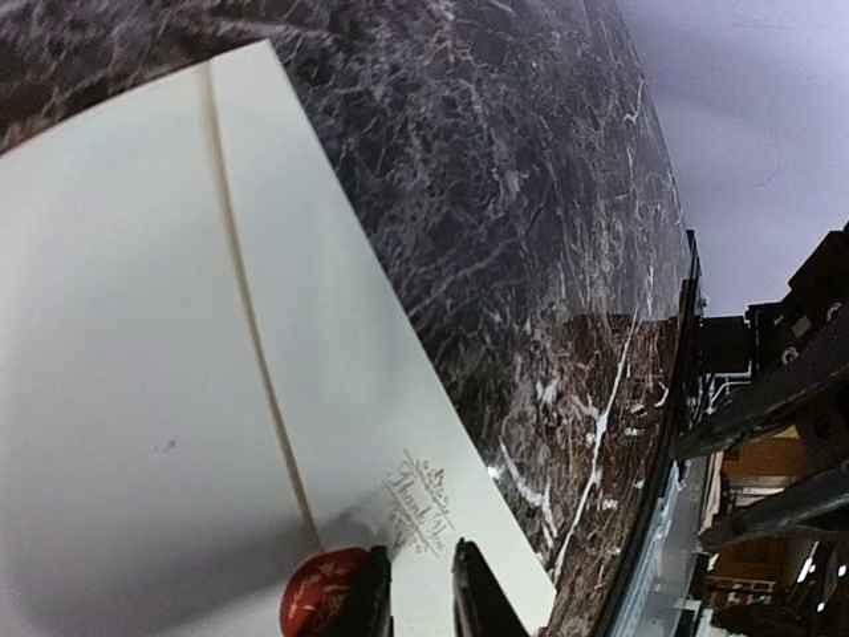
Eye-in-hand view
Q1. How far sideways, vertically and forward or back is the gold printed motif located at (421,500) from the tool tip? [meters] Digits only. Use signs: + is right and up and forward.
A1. (-0.001, 0.002, 0.018)

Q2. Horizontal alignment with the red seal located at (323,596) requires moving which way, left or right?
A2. left

